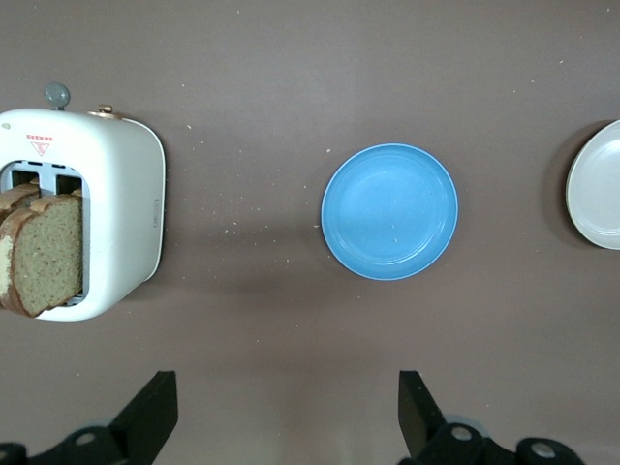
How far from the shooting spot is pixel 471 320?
609 millimetres

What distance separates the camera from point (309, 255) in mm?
570

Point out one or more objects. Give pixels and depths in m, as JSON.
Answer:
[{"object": "blue plate", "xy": [389, 225], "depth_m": 0.560}, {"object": "toaster", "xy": [116, 223], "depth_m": 0.396}]

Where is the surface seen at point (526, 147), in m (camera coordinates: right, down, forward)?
(0.315, -0.131, 0.551)

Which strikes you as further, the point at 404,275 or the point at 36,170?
the point at 404,275

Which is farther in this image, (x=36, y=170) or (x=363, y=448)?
(x=363, y=448)

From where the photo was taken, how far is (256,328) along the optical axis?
59.3cm

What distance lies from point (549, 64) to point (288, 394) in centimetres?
63.9

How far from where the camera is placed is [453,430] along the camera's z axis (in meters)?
0.11

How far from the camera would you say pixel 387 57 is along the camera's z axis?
51.3 cm

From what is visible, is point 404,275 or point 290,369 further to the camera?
point 290,369

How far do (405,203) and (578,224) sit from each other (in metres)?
0.27

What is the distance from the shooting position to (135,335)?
1.916ft

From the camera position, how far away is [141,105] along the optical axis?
0.51 meters

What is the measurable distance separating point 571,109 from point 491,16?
0.18m

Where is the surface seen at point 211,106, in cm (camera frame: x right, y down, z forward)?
(-14.0, -17.9, 51.4)

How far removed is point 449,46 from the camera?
51.5 cm

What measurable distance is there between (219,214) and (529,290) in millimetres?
504
